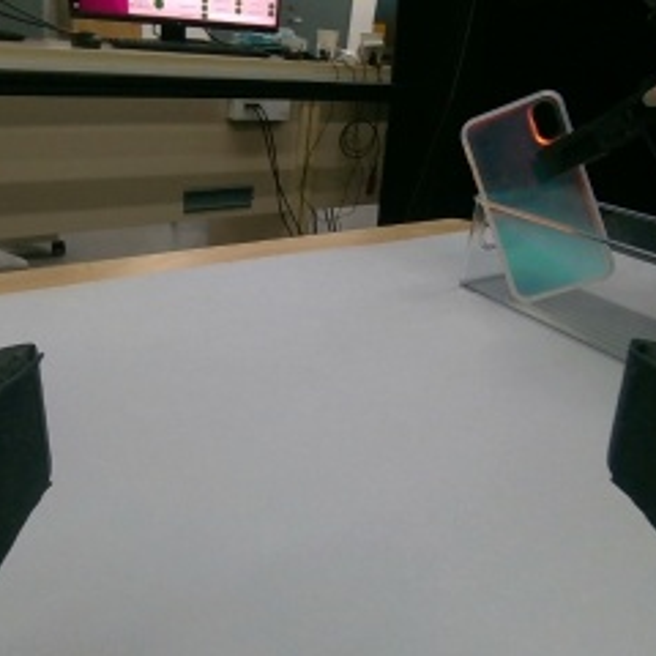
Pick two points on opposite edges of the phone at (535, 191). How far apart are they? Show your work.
Physical size ~ 14.2 cm
Endpoints: (506, 105), (568, 289)
Apparent size = sqrt((568 - 506)**2 + (289 - 105)**2) = 194 px
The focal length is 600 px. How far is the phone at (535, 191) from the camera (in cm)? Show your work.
Depth = focal length * physical size / apparent size = 600 * 14.2 / 194 = 43.9 cm
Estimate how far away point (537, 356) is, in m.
0.381
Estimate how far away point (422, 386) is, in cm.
33.6
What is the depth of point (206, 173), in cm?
157.3
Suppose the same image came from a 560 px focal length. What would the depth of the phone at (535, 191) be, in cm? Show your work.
Depth = focal length * physical size / apparent size = 560 * 14.2 / 194 = 41.0 cm
